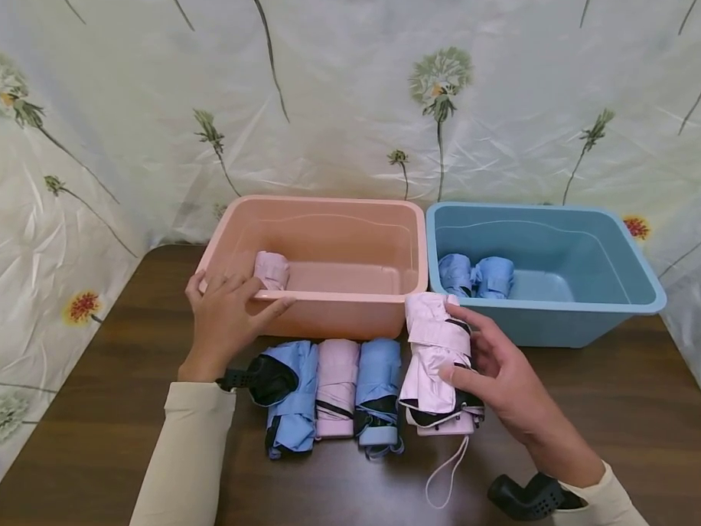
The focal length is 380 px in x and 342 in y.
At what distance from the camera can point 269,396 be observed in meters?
0.515

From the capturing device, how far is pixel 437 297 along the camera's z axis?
41.2 centimetres

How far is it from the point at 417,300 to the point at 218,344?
0.780ft

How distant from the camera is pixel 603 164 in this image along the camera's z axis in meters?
0.629

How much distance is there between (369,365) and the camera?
56.9 centimetres

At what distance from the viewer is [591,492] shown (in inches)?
12.02

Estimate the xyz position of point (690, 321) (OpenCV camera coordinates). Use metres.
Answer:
(0.565, 0.107, 0.588)

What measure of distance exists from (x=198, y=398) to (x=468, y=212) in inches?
19.25

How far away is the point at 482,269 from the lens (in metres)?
0.675

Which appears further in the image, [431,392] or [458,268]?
[458,268]

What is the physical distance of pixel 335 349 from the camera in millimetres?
586

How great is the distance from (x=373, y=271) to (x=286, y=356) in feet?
0.873

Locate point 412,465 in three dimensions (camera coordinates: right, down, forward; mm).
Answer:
(86, 310, 517)

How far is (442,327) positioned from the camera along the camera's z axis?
0.385 metres

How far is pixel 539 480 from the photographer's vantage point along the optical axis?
33.3 cm

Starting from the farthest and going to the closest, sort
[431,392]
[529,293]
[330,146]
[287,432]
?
[529,293] > [330,146] > [287,432] > [431,392]

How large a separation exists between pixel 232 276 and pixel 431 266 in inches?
10.73

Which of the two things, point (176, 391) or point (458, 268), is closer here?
point (176, 391)

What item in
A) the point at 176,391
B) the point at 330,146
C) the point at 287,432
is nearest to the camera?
the point at 176,391

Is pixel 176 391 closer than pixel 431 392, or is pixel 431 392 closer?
pixel 431 392

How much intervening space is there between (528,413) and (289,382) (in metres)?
0.322

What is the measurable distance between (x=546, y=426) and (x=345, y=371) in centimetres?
30.4

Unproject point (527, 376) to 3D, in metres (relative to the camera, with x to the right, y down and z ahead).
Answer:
(0.164, 0.117, 0.340)
